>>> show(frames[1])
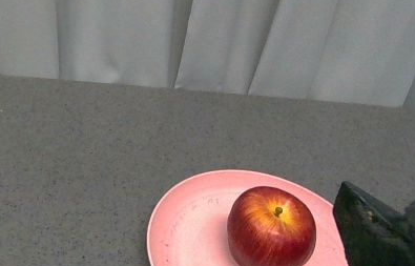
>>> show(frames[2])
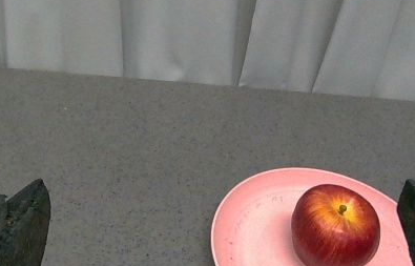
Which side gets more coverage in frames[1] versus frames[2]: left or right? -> Right
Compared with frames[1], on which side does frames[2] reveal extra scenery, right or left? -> Left
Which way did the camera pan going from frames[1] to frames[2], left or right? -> Left
